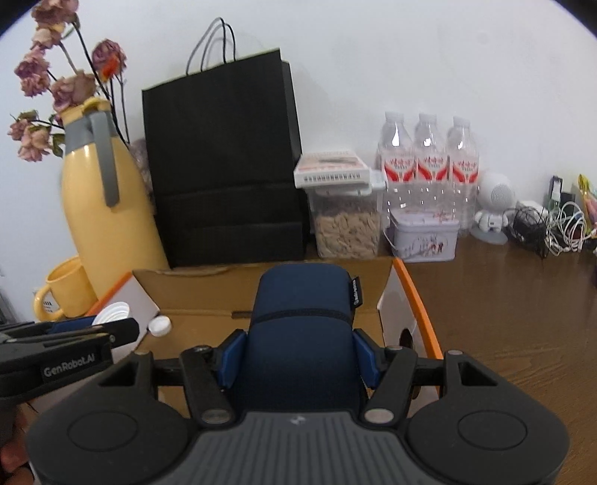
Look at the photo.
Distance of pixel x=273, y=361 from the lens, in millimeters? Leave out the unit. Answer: 118
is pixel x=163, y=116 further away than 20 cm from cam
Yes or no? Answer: Yes.
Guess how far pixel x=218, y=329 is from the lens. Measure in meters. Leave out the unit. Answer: 0.310
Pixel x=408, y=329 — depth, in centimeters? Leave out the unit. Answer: 21.3
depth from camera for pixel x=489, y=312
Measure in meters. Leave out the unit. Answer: 0.280
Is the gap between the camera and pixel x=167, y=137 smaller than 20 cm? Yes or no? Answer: No.
